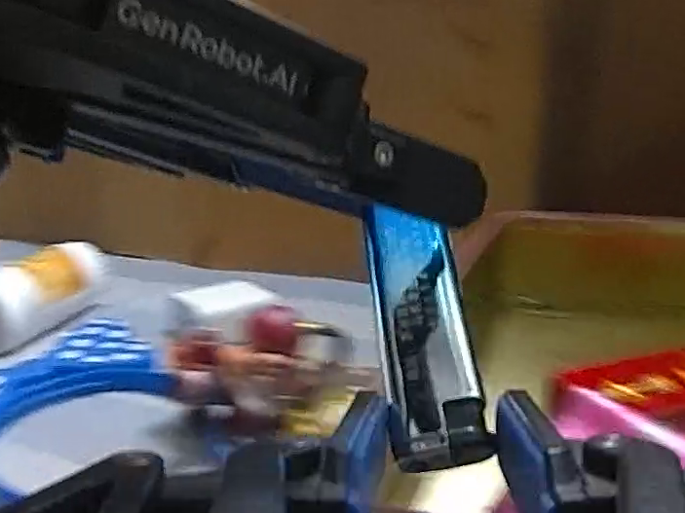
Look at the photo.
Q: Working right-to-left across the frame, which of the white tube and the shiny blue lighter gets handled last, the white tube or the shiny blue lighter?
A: The white tube.
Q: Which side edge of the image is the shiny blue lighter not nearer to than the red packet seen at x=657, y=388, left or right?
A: Right.
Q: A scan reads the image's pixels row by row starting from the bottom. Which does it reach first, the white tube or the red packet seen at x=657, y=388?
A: The red packet.
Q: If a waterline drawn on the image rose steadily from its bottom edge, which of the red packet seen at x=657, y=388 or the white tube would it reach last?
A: The white tube.
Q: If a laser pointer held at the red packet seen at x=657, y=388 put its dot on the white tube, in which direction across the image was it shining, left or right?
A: Left.
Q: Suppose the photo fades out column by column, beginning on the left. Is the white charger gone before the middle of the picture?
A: Yes.
